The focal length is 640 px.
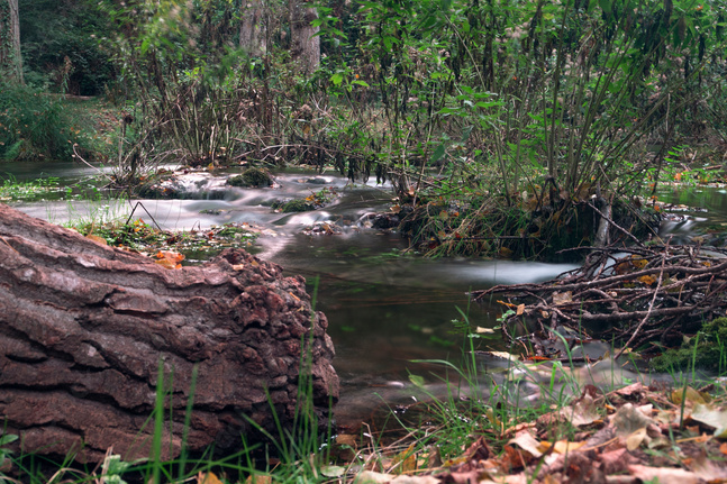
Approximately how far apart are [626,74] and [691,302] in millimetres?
2054

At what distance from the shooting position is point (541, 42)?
4920 millimetres

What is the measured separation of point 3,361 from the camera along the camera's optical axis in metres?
1.72

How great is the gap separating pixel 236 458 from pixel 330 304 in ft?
6.81

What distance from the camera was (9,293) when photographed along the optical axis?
1.79 meters

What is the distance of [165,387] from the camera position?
75.0 inches

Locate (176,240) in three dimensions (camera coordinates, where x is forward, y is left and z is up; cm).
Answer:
(558, 166, 1)

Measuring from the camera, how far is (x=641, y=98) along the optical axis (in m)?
5.23

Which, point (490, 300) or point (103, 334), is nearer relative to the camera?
point (103, 334)

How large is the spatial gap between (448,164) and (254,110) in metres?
3.46

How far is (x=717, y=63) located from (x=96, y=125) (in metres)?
11.4

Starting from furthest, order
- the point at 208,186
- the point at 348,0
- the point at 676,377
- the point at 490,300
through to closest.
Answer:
1. the point at 208,186
2. the point at 348,0
3. the point at 490,300
4. the point at 676,377

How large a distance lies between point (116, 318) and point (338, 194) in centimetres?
605

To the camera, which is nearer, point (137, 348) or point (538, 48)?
point (137, 348)

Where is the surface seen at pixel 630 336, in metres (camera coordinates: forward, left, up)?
(2.93, -1.18, -0.42)

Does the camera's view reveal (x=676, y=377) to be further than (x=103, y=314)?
Yes

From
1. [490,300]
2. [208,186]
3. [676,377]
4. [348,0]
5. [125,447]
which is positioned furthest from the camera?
[208,186]

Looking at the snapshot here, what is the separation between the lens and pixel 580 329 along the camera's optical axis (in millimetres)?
3171

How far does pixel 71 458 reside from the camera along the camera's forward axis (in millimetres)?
1712

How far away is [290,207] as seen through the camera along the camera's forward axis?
719 cm

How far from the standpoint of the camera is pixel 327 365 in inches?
90.8

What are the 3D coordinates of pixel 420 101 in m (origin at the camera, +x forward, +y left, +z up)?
(5.93, -0.51, 1.28)

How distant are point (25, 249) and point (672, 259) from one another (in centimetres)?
321
